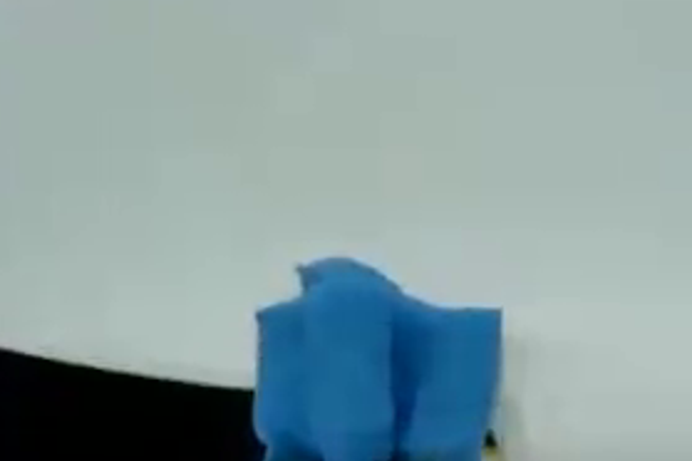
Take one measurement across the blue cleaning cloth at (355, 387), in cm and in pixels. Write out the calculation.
Physical size: about 5.4 cm
Edges: (259, 376), (490, 404)
Size in the image = sqrt((490 - 259)^2 + (404 - 376)^2) = 233 px
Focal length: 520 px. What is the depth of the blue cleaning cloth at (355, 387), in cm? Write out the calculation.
Distance = focal length * physical size / size in the image = 520 * 5.4 / 233 = 12.1 cm
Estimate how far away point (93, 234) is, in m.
0.20
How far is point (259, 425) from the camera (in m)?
0.12
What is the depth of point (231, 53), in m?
0.21
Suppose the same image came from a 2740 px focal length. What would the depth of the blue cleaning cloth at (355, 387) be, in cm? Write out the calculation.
Distance = focal length * physical size / size in the image = 2740 * 5.4 / 233 = 63.5 cm
